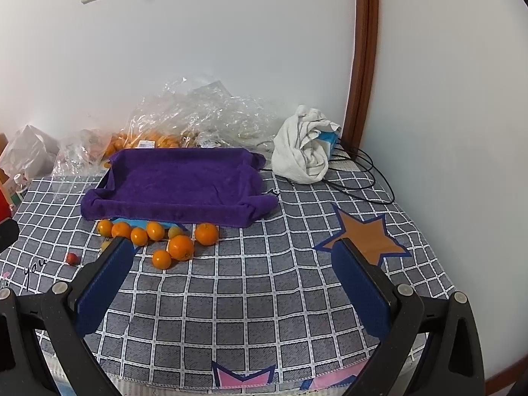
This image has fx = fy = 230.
After rotating the image 360 degrees, does the orange star appear to the left of the large orange at x=180, y=248?
Answer: no
If the image were mirrored left-to-right, which side would the large orange at x=180, y=248 be on relative to the orange star, right or left?
Answer: right
Would taping a card over the left half of the image leave the purple towel at x=163, y=185 mostly uncovered?
Answer: no
